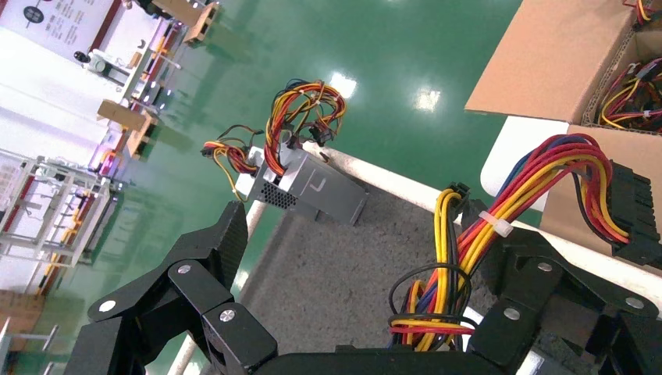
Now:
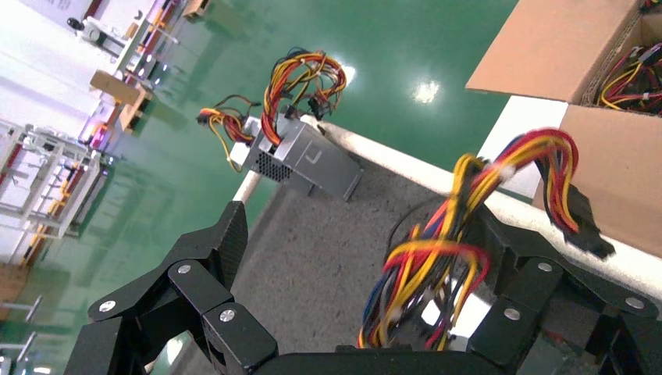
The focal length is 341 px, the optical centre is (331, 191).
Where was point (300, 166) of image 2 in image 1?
[305, 195]
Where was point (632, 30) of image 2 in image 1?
[627, 47]
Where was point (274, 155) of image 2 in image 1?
[279, 186]
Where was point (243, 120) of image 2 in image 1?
[246, 151]
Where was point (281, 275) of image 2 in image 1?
[292, 302]
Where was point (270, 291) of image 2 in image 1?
[282, 319]
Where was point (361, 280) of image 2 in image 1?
[373, 305]
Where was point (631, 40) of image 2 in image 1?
[627, 57]
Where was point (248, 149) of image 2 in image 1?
[253, 180]
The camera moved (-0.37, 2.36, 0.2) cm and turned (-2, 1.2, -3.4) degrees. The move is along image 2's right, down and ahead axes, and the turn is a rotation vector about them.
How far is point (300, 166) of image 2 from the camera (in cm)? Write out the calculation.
In image 1: (305, 195)
Lens distortion: small
With the camera's turn undone = (305, 195) rotated by (2, -1.2, 3.4) degrees = (298, 181)
Disparity in y = 181 - 166 = 15 px
Pixels from centre = 181 - 191 = -10 px
Depth = (focal length * move down - pixels from centre * move ahead) / disparity = (341 * 2.36 - (-10) * 0.2) / 15 = (804.76 - (-2)) / 15 = 806.76 / 15 = 53.8 cm
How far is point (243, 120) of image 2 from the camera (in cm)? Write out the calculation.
In image 1: (246, 151)
Lens distortion: small
With the camera's turn undone = (246, 151) rotated by (2, -1.2, 3.4) degrees = (241, 133)
Disparity in y = 133 - 120 = 13 px
Pixels from centre = 133 - 191 = -58 px
Depth = (focal length * move down - pixels from centre * move ahead) / disparity = (341 * 2.36 - (-58) * 0.2) / 13 = (804.76 - (-11.6)) / 13 = 816.36 / 13 = 62.8 cm
